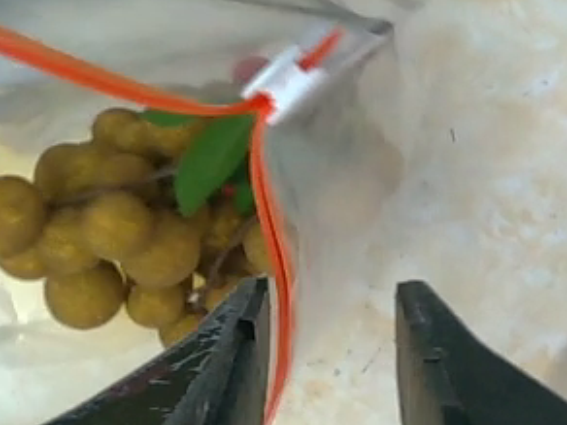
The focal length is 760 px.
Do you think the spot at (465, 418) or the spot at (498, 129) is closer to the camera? The spot at (465, 418)
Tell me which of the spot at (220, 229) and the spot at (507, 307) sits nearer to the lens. The spot at (220, 229)
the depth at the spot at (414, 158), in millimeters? 402 millimeters
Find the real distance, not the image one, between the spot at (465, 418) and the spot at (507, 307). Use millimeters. 318 millimeters
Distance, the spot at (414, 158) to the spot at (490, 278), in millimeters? 75 millimeters
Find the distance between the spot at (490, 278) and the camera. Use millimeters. 384 millimeters
